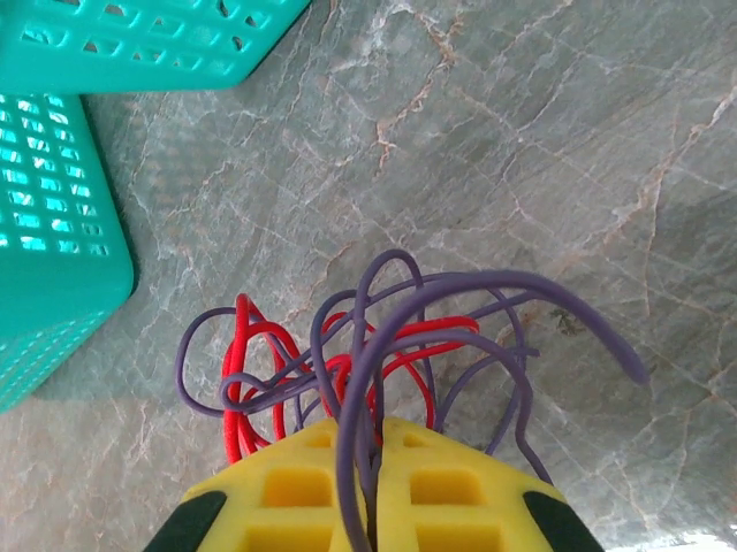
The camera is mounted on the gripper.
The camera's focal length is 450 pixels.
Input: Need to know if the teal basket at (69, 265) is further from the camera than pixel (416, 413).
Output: yes
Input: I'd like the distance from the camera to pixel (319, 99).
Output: Around 6.0 in.
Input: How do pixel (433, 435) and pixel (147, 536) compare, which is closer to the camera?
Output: It looks like pixel (433, 435) is nearer.
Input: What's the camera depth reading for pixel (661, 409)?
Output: 4.0 in, roughly.
